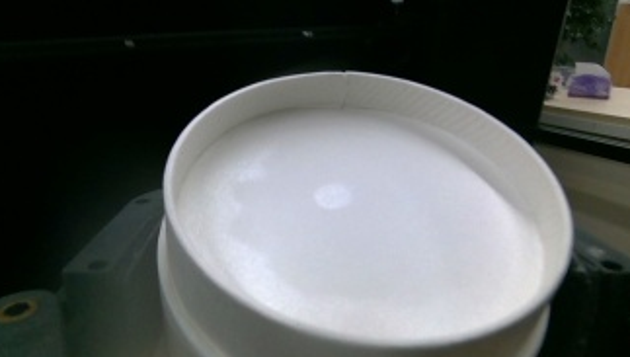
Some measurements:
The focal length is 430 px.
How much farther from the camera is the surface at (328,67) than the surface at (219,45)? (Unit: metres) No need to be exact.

0.18 m

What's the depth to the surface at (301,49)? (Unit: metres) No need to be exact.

1.31 m

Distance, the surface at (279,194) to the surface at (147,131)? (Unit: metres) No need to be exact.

1.18 m

